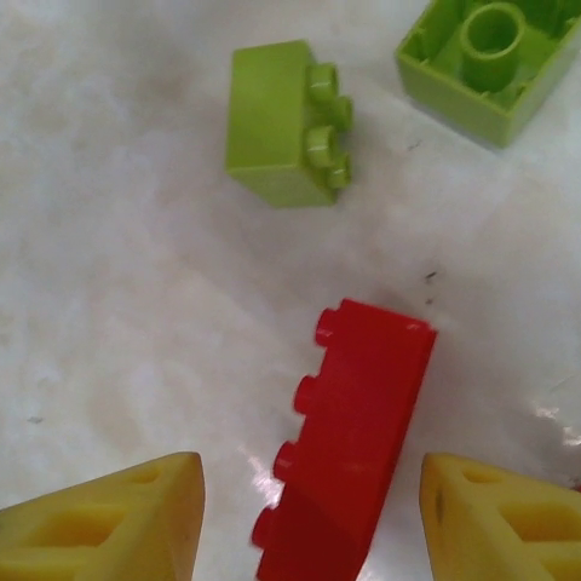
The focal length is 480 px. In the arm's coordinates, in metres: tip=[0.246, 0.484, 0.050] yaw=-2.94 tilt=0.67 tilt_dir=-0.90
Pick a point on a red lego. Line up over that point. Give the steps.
Red lego: pixel (312, 538)
Where the gripper would land: (321, 469)
Gap right in the picture ≈ -0.002 m
Gap up in the picture ≈ -0.014 m
Picture right, in the arm's axes = (cos(yaw), sin(yaw)) = (cos(-2.94), sin(-2.94)) = (-0.980, -0.200)
Picture up, in the arm's axes = (-sin(yaw), cos(yaw)) = (0.200, -0.980)
Move = gap right · picture right + gap up · picture up = -0.002 · (-0.980, -0.200) + (-0.014) · (0.200, -0.980) = (-0.001, 0.014) m
Target = tip + move = (0.246, 0.484) + (-0.001, 0.014) = (0.245, 0.498) m
Length of the move = √((-0.001)² + 0.014²) = 0.014 m
Lined up before moving (within 0.02 m)? 0.014 < 0.02, so yes
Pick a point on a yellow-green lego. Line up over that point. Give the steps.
Yellow-green lego: pixel (288, 114)
Where the gripper would land: (321, 469)
Gap right in the picture ≈ -0.005 m
Gap up in the picture ≈ 0.079 m
Picture right, in the arm's axes = (cos(yaw), sin(yaw)) = (cos(-2.94), sin(-2.94)) = (-0.980, -0.200)
Picture up, in the arm's axes = (-sin(yaw), cos(yaw)) = (0.200, -0.980)
Move = gap right · picture right + gap up · picture up = -0.005 · (-0.980, -0.200) + 0.079 · (0.200, -0.980) = (0.021, -0.076) m
Target = tip + move = (0.246, 0.484) + (0.021, -0.076) = (0.267, 0.408) m
Length of the move = √(0.021² + (-0.076)²) = 0.079 m
Lined up before moving (within 0.02 m)? 0.079 ≥ 0.02, so no
